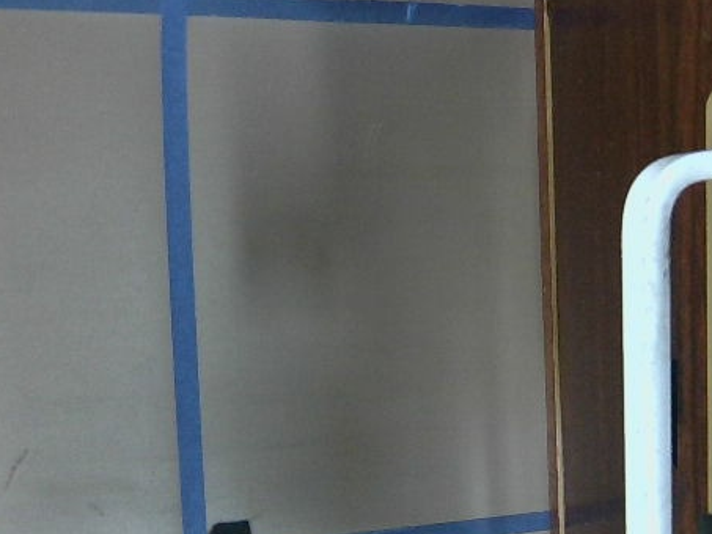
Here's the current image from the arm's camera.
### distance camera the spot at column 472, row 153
33.2 centimeters

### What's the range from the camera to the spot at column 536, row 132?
33.6 centimeters

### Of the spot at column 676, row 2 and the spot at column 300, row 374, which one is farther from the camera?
the spot at column 300, row 374

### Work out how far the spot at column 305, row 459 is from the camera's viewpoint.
33.3 centimeters

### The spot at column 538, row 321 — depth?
34.3 centimeters

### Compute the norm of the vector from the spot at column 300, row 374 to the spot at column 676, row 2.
21.1 centimeters

